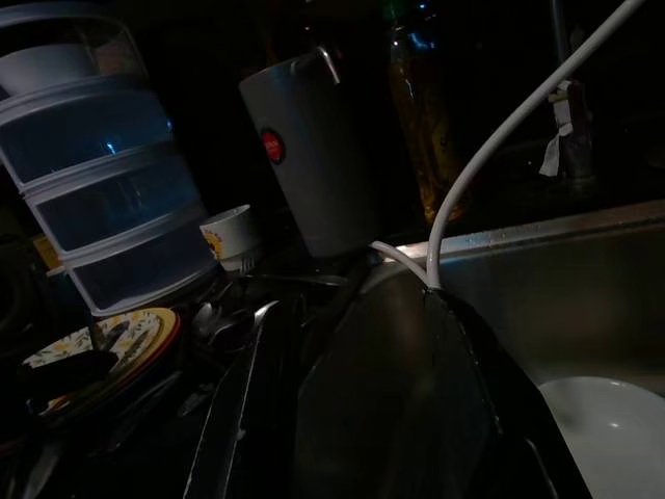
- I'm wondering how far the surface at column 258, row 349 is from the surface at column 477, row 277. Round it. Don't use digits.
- forty-two centimetres
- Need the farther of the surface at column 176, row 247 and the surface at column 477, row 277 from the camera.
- the surface at column 176, row 247
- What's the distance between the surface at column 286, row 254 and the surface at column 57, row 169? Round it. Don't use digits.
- thirty-three centimetres
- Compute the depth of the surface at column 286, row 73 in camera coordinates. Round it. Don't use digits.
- forty-five centimetres
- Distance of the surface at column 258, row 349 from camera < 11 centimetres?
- yes
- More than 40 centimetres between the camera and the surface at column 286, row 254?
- yes
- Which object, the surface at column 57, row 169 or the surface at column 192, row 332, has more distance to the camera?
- the surface at column 57, row 169
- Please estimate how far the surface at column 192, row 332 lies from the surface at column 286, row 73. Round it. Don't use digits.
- twenty-nine centimetres
